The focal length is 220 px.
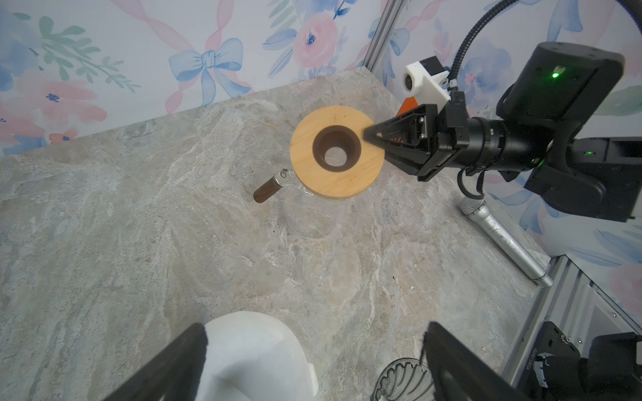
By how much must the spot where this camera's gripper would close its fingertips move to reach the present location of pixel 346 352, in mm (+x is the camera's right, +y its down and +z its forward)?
(46, 154, 241)

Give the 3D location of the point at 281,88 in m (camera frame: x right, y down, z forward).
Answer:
(-0.087, -0.274, 0.566)

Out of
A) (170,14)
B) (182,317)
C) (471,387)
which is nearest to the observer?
(471,387)

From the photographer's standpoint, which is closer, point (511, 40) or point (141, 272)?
point (141, 272)

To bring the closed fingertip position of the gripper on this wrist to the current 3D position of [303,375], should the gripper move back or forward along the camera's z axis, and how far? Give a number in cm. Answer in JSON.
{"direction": "forward", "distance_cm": 7.2}

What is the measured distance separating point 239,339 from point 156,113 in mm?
456

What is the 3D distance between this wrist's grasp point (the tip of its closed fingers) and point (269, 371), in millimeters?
127

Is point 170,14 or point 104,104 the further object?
point 104,104

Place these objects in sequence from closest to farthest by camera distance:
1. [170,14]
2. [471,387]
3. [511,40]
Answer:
1. [471,387]
2. [170,14]
3. [511,40]

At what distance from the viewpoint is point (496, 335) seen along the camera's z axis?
411 mm

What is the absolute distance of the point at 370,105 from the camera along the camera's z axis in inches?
24.88

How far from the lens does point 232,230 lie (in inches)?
14.71

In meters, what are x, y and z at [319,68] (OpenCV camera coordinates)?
(0.009, -0.362, 0.635)

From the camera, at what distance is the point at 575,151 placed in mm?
243

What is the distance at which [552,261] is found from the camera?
569 millimetres

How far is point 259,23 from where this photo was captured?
447 millimetres

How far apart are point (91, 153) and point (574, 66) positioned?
627 millimetres

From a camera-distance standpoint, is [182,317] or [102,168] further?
[102,168]

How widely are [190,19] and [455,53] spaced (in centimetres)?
59.7

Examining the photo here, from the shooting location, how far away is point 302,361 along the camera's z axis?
0.555 ft

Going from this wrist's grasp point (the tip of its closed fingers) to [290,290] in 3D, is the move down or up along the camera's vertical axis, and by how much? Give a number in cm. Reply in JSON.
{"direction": "down", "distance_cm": 7.5}

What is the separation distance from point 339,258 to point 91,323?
1.131ft

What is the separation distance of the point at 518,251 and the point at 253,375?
56.8 cm

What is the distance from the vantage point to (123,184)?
0.36 m

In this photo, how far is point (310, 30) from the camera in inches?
20.93

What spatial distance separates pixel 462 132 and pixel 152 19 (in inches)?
18.17

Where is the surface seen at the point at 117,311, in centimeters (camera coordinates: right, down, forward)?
(-25.6, 12.8, 28.9)
